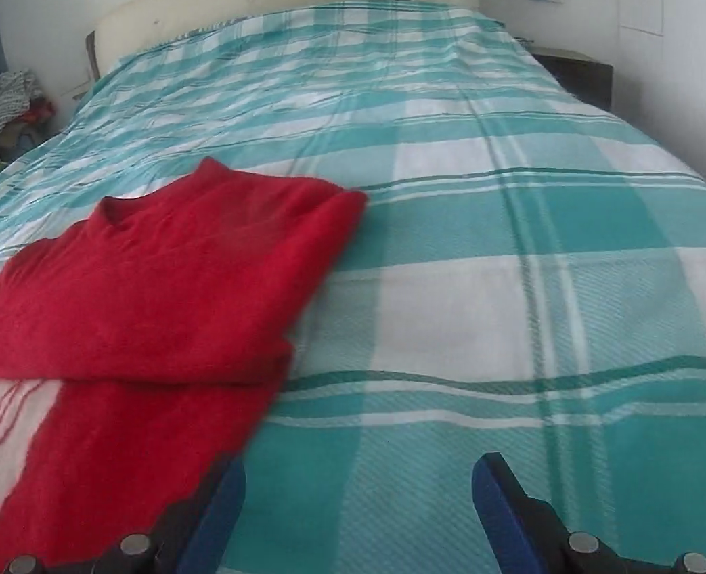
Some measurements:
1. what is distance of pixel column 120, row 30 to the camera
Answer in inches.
55.4
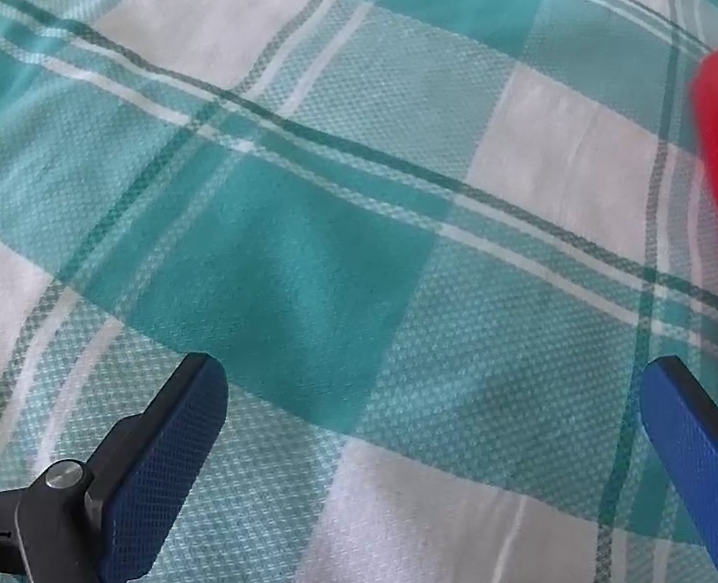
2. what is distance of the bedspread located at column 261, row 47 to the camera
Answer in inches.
8.1
